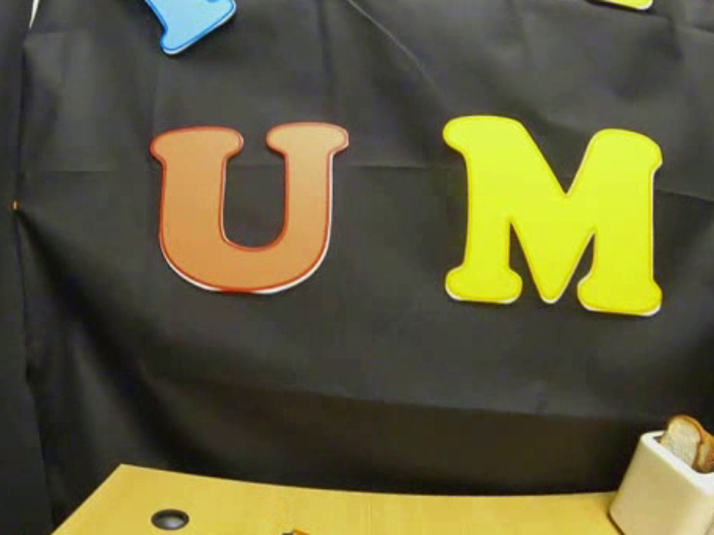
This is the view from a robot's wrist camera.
distance from camera to point (510, 342) ... 26.5 in
camera-to-point (245, 193) distance ... 28.5 in
sensor-to-point (455, 397) distance ... 26.9 in
point (320, 131) observed depth ... 28.0 in
range point (245, 193) to point (320, 131) ... 6.2 in
distance from camera to point (578, 207) ... 25.0 in
